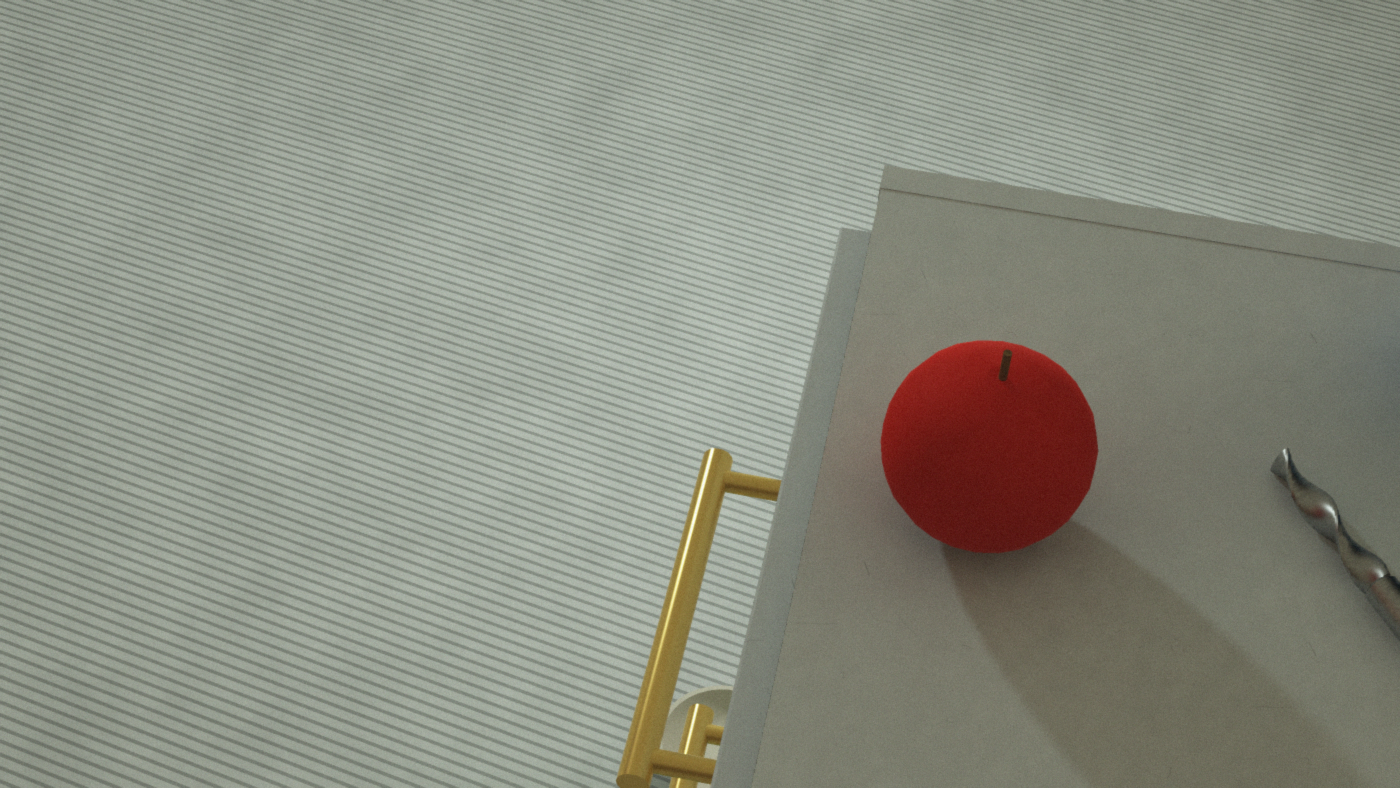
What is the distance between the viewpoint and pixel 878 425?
2.160 ft

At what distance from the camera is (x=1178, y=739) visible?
582 mm

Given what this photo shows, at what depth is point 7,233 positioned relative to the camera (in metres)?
1.642

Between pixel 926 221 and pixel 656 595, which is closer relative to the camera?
pixel 926 221

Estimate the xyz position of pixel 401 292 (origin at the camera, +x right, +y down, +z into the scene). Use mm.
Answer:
(-228, -78, 1614)

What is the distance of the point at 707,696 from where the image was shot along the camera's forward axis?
4.411 feet

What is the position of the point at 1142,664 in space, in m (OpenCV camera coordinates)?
(0.125, 0.077, 0.599)

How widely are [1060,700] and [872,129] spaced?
1.217 metres

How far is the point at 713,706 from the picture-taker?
134.7cm

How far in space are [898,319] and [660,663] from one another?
0.137 meters

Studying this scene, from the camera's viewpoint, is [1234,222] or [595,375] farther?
[595,375]

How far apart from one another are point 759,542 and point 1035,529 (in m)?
0.866

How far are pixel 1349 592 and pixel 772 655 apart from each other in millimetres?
170

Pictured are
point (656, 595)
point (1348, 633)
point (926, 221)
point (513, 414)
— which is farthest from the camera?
point (513, 414)

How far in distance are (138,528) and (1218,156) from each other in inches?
36.26

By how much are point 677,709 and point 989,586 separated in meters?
0.739

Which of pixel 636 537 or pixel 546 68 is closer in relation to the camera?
pixel 636 537

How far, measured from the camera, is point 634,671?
4.531 feet

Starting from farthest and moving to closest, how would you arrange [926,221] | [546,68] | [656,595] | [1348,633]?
[546,68], [656,595], [926,221], [1348,633]

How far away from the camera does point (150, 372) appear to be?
154.7 centimetres

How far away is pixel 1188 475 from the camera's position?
25.54 inches

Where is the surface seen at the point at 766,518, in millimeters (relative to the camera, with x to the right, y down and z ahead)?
(46, 87, 1474)

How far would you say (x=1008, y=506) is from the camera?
58.9 centimetres
